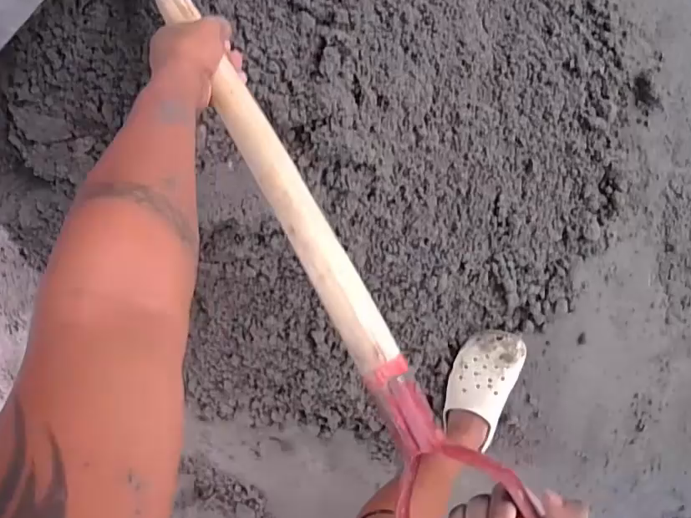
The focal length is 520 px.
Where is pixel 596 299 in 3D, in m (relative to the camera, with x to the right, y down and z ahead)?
(0.472, 0.058, 0.891)

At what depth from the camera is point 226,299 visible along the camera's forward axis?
33.49 inches

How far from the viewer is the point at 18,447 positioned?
0.506 ft

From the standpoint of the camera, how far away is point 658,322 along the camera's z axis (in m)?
0.860

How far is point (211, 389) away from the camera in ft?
3.796

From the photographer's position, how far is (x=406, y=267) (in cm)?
80.2

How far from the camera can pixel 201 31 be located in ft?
1.418

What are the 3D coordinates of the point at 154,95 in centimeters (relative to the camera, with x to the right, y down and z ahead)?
(-13.8, -12.7, 35.6)

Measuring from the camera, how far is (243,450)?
1.263 m

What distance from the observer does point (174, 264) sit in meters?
0.281

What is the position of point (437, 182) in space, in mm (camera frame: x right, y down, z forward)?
(131, -111, 731)

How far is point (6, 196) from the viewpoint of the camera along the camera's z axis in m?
0.701
